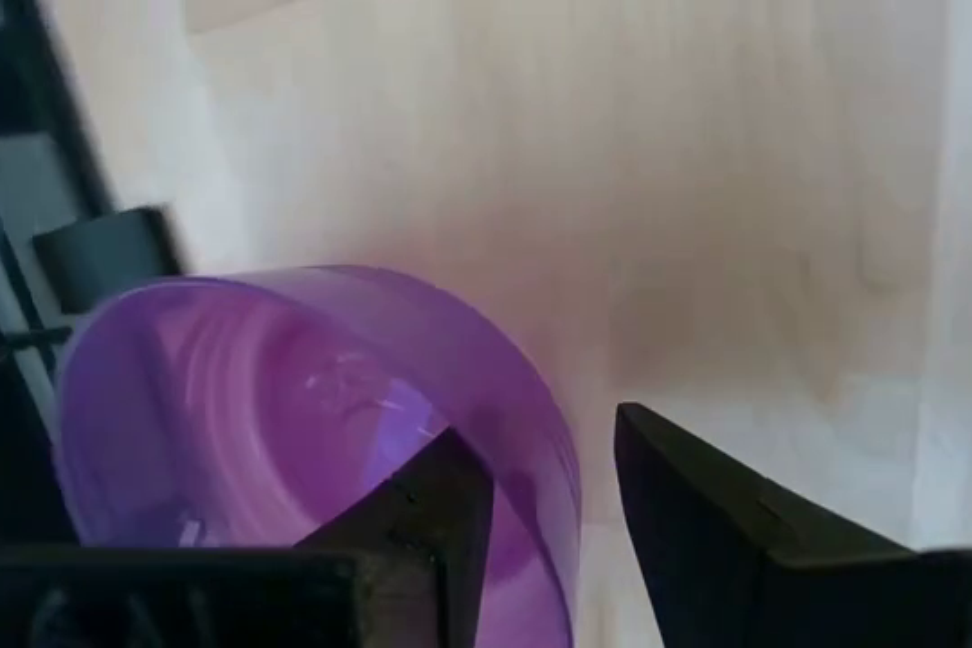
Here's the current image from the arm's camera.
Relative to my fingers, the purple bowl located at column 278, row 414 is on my left.
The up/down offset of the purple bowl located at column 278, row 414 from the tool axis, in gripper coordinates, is 2.3 centimetres down.
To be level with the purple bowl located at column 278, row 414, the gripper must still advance 4.5 centimetres.
